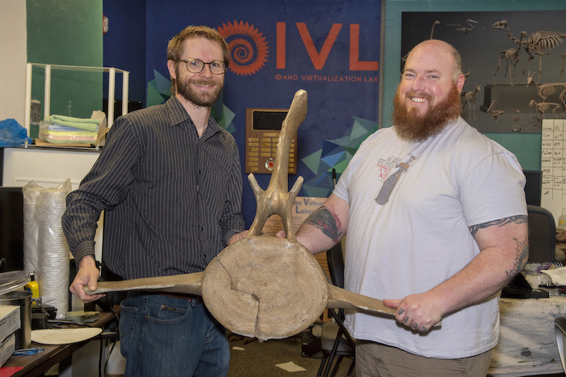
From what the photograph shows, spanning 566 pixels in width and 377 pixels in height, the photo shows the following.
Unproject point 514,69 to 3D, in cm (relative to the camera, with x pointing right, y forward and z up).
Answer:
(190, 382, 98)

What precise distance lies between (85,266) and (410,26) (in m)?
3.47

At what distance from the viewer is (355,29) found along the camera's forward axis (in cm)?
397

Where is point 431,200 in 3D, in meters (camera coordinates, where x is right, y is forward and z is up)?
(0.43, 1.33, -0.03)

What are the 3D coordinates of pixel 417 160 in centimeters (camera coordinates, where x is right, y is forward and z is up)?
(41, 142, 9)

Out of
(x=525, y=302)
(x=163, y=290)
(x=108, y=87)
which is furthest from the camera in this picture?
(x=108, y=87)

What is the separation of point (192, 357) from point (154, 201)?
527 millimetres

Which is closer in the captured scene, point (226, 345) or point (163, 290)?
point (163, 290)

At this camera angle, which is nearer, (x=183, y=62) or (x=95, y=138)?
(x=183, y=62)

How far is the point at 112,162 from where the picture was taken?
4.72 ft

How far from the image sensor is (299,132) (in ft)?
13.3

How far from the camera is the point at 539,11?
3.79 meters

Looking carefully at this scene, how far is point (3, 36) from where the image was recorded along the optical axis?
2.36 metres

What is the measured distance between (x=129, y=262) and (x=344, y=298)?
0.79m

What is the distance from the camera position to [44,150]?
2.34 metres

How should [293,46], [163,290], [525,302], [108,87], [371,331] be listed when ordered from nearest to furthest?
[163,290] → [371,331] → [525,302] → [108,87] → [293,46]

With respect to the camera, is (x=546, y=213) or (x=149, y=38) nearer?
(x=546, y=213)

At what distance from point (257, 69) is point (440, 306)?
3266mm

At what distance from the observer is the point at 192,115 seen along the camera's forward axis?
1.66 metres

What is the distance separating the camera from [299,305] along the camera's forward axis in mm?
1033

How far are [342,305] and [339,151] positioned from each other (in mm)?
3061

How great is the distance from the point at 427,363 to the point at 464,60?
10.3 feet

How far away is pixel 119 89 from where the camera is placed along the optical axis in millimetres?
2758
